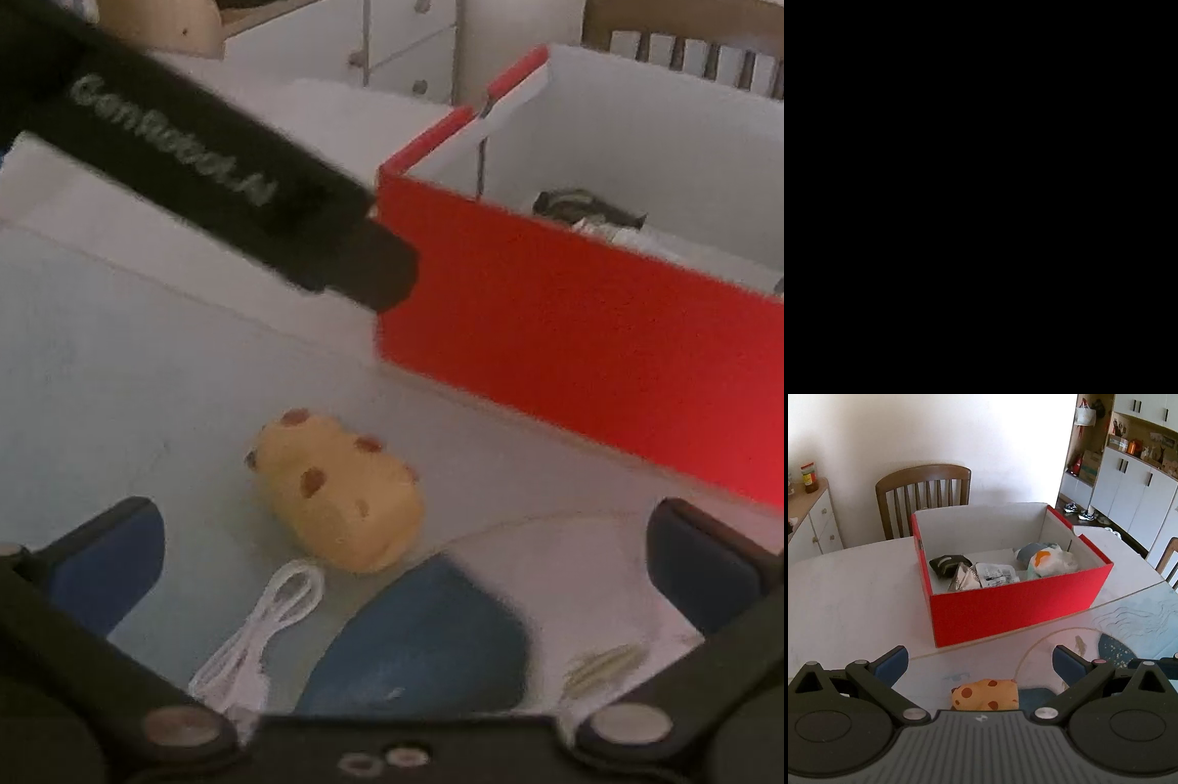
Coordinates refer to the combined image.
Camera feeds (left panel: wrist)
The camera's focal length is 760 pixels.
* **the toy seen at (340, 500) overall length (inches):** 2.8
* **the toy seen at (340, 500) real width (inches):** 1.9
